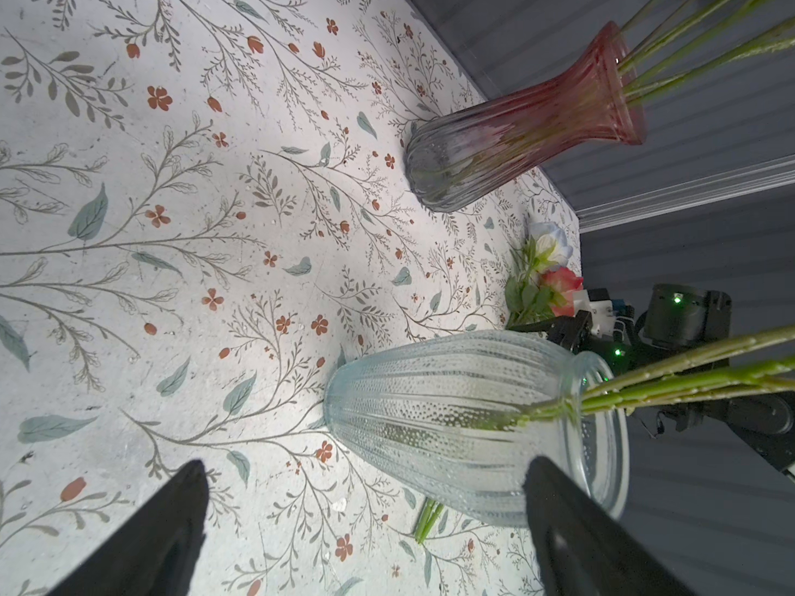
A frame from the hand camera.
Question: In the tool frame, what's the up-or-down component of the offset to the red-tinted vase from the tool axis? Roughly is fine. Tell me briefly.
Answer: Estimate: 0.03m up.

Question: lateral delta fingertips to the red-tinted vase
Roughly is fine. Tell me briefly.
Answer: About 0.13m right.

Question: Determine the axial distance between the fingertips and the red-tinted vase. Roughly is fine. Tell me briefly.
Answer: 0.32m in the pointing direction.

